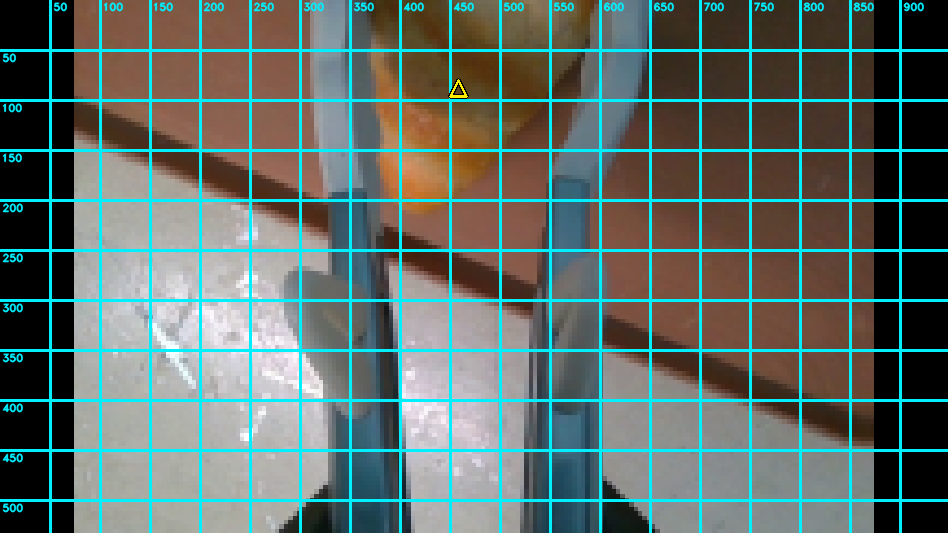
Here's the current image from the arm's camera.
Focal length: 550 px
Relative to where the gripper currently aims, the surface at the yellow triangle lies 0 centimetres to the left and 6 centimetres up.
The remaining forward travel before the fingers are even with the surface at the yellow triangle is 9 centimetres.
